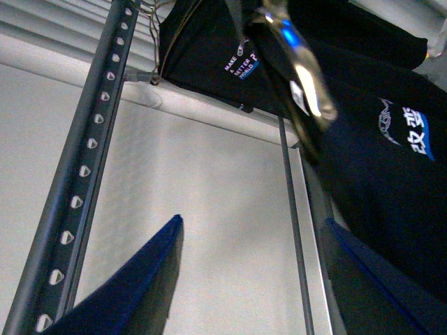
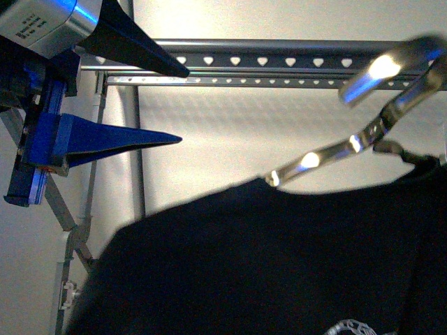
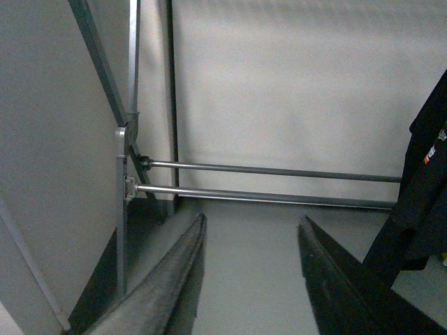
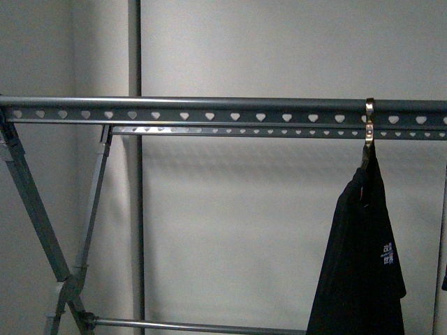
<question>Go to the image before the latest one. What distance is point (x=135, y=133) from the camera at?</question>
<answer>Around 973 mm.</answer>
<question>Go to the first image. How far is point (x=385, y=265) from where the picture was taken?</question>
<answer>76 mm from the camera.</answer>
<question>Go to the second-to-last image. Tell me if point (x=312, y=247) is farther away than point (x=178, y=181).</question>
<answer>No</answer>
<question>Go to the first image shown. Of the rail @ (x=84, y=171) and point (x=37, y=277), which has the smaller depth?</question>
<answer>Looks like point (x=37, y=277).</answer>
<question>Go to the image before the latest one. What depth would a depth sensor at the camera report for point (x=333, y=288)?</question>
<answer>It's roughly 74 mm from the lens.</answer>
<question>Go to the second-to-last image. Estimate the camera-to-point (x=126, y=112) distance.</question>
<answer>The depth is 946 mm.</answer>
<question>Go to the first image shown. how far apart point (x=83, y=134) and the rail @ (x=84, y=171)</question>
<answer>Roughly 67 mm.</answer>
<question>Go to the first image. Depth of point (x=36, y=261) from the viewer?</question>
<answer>Looks like 347 mm.</answer>
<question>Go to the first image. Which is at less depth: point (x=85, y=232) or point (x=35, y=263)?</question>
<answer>Point (x=35, y=263).</answer>
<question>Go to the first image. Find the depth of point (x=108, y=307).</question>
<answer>Maybe 60 mm.</answer>
